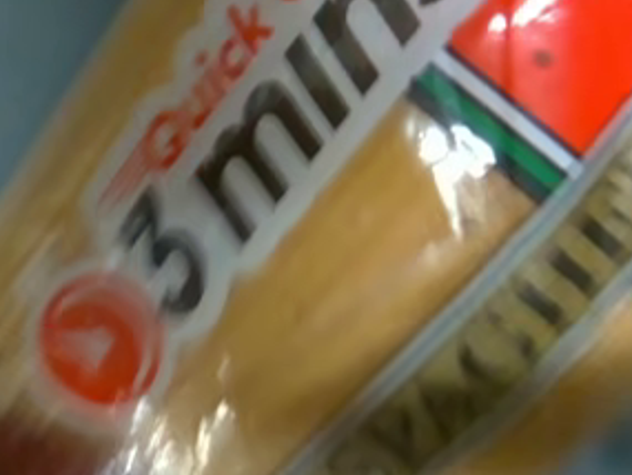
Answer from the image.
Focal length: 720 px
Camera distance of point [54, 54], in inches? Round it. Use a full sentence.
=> The depth of point [54, 54] is 5 in.
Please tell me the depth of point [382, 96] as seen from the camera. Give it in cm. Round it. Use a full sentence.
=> Measured from the camera, point [382, 96] is 9 cm away.
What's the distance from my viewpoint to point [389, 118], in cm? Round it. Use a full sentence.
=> Relative to the camera, point [389, 118] sits at a depth of 9 cm.
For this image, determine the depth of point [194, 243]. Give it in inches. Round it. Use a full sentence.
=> The z-distance from the camera to point [194, 243] is 4 in.
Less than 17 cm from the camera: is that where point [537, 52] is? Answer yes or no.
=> yes
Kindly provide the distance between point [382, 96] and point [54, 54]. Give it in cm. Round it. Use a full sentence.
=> A string stretched from point [382, 96] to point [54, 54] would measure 6 cm.
